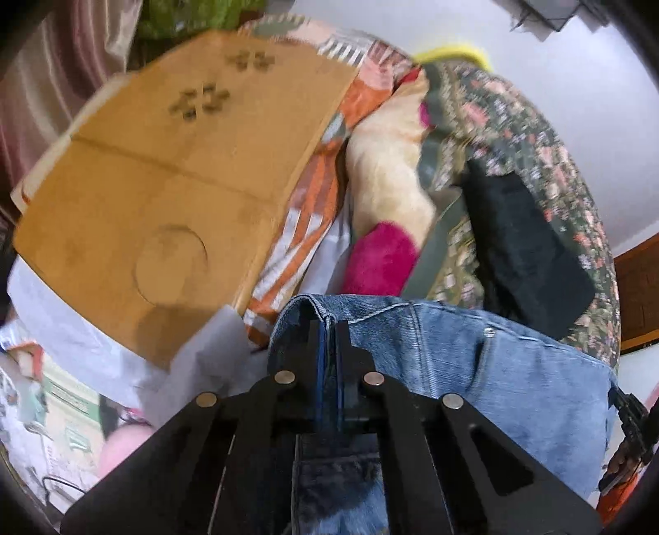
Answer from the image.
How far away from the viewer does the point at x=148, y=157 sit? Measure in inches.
It's 7in away.

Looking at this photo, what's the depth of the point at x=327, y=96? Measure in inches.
Maybe 11in.

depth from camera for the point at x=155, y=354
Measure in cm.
It's roughly 15cm from the lens.

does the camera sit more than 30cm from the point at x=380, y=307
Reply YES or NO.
NO

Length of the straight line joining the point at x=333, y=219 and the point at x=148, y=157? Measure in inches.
Estimated: 8in.

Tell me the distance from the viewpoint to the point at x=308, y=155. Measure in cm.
Roughly 24cm.

